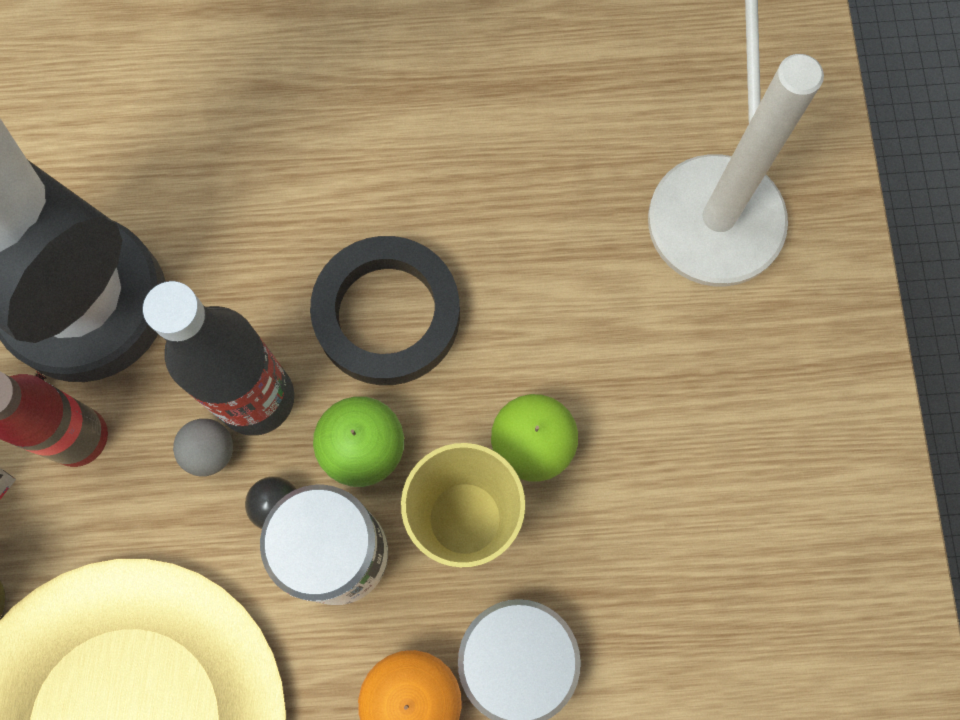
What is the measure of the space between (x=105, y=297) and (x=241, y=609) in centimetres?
24.7

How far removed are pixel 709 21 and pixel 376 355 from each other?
404 mm

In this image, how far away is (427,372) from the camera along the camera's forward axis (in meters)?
0.81

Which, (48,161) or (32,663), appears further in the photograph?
(48,161)

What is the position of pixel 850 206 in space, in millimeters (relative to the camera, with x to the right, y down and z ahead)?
(298, -124, 851)

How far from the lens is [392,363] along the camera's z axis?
79.3 centimetres

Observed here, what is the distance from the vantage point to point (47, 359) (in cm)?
78.3

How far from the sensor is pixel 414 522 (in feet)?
2.35

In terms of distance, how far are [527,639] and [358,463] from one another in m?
0.17

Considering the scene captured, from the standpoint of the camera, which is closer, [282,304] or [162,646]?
[162,646]

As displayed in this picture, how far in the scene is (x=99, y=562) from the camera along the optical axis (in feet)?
2.51

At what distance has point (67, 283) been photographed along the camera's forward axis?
681mm

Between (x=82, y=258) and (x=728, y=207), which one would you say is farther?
(x=728, y=207)

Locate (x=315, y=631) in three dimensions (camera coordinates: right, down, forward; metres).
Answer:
(-0.119, 0.197, 0.768)

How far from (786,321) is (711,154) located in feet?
0.48

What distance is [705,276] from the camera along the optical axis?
82.1cm

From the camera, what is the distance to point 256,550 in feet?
2.57
